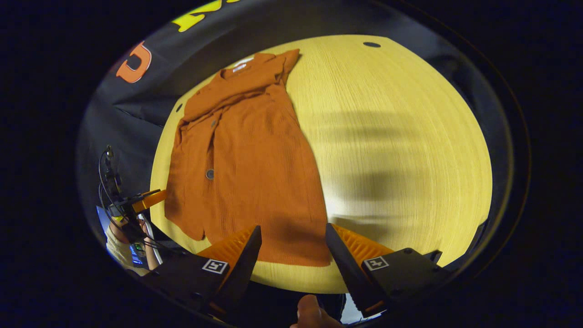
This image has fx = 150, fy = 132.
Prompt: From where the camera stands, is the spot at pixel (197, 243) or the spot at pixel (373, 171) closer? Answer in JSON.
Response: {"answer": "spot at pixel (373, 171)"}

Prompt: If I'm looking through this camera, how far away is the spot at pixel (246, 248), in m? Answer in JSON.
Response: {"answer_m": 0.095}

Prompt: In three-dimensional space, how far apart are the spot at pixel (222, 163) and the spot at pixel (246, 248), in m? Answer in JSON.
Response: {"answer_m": 0.189}

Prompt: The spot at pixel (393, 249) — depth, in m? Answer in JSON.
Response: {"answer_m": 0.124}

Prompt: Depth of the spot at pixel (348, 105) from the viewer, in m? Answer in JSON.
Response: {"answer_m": 0.199}

